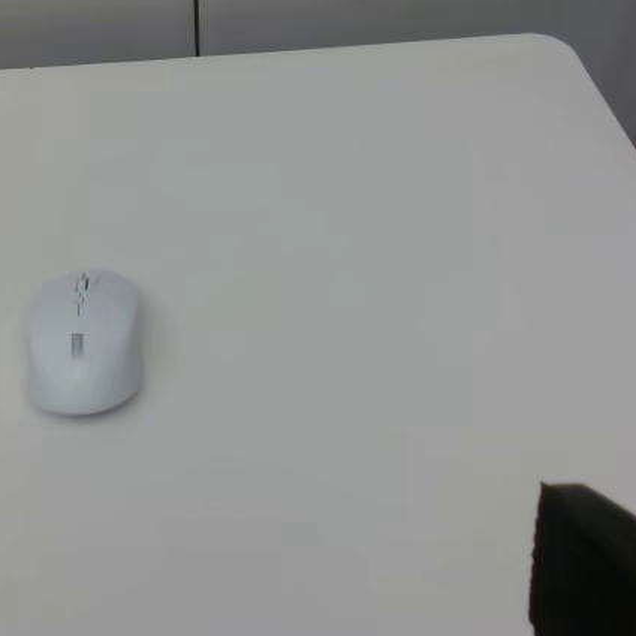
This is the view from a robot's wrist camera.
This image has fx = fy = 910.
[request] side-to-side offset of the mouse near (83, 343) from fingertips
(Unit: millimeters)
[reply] 47 millimeters to the left.
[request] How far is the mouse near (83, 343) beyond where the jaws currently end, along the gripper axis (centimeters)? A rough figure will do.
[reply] About 32 centimeters.
